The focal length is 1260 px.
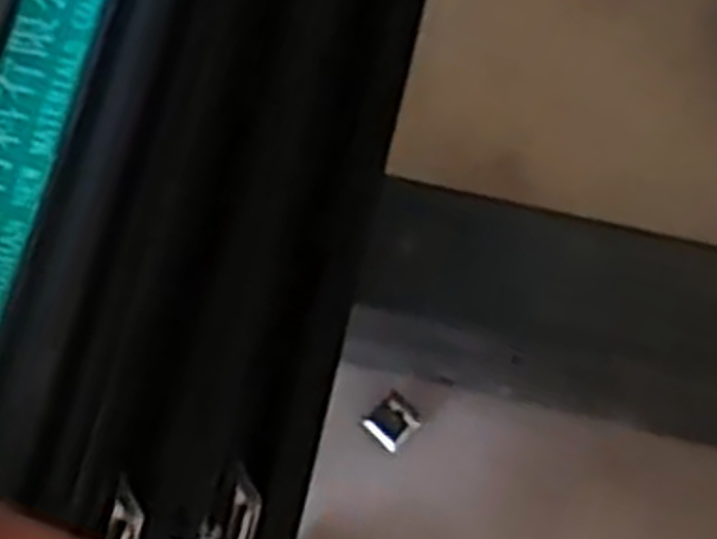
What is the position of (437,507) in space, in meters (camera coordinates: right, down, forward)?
(0.035, 0.105, 0.557)

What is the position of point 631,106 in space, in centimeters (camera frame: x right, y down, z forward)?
(13.1, -7.8, 59.8)

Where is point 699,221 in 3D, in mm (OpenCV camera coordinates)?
(157, -22, 577)

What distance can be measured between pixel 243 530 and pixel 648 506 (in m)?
0.238

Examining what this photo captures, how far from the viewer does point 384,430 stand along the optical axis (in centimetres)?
55.5

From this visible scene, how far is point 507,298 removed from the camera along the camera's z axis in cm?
48.3

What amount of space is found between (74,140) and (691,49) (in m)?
0.397

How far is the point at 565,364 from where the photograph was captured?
19.20 inches

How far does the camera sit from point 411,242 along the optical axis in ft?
1.559

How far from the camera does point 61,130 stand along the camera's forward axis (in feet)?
0.944

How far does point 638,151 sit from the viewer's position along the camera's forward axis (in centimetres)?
59.2

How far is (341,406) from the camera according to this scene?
560mm

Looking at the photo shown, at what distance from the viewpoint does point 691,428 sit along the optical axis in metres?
0.495

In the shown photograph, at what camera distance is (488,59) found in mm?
605

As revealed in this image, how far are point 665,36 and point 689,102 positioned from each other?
36 millimetres
